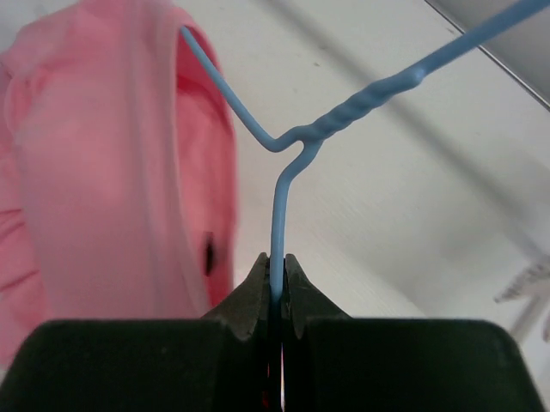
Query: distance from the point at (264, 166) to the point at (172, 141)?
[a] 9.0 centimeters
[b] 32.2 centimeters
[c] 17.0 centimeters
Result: c
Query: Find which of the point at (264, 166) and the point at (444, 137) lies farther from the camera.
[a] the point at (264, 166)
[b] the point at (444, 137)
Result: b
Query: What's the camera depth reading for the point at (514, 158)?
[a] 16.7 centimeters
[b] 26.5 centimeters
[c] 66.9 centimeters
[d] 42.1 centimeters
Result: d
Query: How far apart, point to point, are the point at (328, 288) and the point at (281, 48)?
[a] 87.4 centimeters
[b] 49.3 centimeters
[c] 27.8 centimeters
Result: c
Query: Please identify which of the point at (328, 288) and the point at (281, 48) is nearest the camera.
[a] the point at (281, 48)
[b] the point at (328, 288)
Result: b
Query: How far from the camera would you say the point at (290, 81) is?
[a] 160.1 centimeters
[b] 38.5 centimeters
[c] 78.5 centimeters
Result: b
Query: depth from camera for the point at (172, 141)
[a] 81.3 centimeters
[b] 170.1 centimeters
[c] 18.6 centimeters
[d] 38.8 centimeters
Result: c
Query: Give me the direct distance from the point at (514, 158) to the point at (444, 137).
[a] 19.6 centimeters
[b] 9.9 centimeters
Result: b
